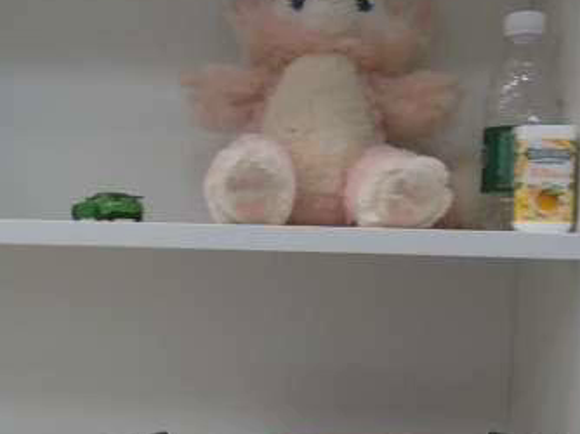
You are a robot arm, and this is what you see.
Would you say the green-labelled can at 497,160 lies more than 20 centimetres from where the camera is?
Yes

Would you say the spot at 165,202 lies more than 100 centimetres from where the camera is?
No

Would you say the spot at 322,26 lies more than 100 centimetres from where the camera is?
No

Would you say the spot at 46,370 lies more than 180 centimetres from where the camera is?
No

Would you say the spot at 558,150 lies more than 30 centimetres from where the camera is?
Yes

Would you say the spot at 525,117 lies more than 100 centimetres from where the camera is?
No

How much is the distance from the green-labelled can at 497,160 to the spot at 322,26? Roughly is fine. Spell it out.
Nineteen centimetres

